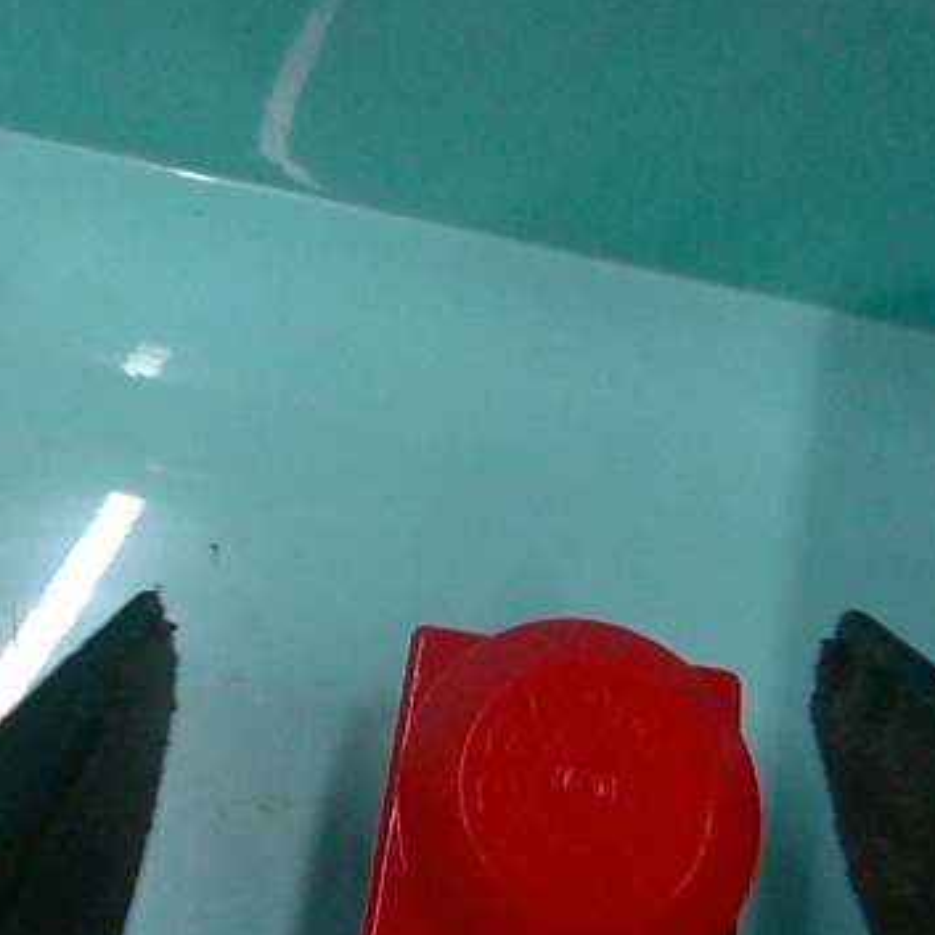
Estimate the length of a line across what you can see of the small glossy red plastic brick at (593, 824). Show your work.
Physical size ≈ 2.9 cm
Opposite edges: (388, 789), (758, 853)
Size in pixels = sqrt((758 - 388)^2 + (853 - 789)^2) = 375 px
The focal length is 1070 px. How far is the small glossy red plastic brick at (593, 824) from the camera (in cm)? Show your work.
Distance from the camera = focal length * physical size / size in pixels = 1070 * 2.9 / 375 = 8.3 cm
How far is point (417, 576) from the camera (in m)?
0.146
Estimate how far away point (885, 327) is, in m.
0.158
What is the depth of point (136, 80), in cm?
16.6
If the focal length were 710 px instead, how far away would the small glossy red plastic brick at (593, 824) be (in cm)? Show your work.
Distance from the camera = focal length * physical size / size in pixels = 710 * 2.9 / 375 = 5.5 cm
